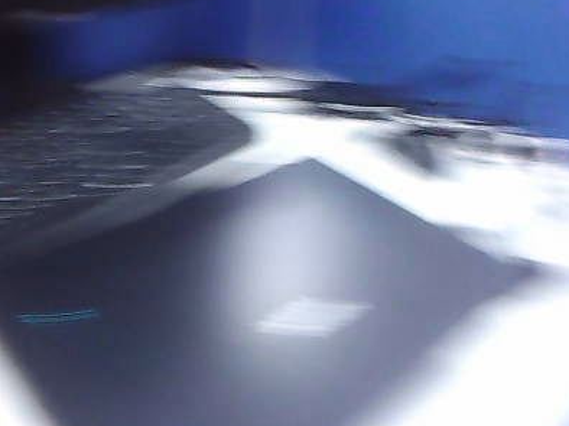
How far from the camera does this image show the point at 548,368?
0.443m

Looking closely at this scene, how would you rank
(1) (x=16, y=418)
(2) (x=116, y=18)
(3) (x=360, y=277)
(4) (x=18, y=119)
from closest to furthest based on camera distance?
(1) (x=16, y=418) < (3) (x=360, y=277) < (4) (x=18, y=119) < (2) (x=116, y=18)

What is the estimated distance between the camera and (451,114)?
0.799 metres

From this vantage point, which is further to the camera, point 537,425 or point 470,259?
point 470,259

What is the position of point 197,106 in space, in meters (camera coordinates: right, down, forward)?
(-0.091, -0.112, 0.677)

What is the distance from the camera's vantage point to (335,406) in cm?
36.8

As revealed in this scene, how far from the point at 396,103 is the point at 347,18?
0.272m

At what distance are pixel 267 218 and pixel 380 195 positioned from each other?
108 millimetres

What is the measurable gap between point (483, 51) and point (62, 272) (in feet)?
2.094

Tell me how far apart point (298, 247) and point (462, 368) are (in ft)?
0.458

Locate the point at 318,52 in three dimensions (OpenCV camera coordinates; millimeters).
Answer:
(55, -259, 1055)

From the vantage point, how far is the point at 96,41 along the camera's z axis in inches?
30.04

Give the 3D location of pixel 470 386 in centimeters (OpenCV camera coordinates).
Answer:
(11.2, 10.5, 41.2)

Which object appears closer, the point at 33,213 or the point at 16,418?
the point at 16,418

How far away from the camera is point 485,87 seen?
87.7cm

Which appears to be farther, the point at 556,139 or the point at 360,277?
the point at 556,139

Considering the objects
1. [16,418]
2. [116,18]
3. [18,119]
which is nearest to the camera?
[16,418]

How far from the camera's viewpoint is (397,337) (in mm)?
420

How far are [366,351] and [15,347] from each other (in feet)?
0.683

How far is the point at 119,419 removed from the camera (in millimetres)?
345

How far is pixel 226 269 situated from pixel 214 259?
14 millimetres

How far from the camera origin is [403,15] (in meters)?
0.922

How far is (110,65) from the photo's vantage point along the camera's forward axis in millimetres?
798
